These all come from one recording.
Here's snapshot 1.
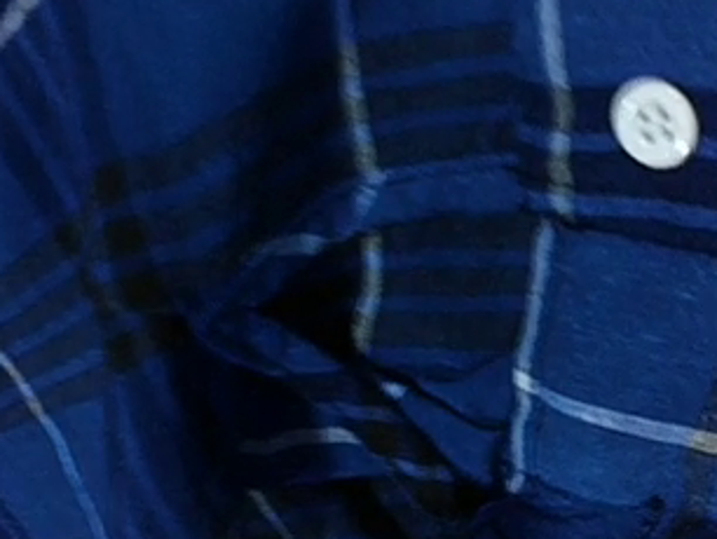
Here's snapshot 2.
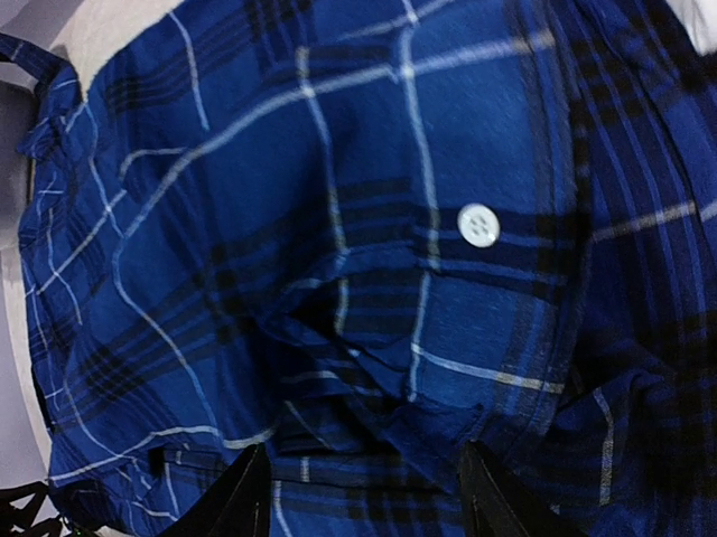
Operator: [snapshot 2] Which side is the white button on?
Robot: Right
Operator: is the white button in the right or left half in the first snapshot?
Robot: Right
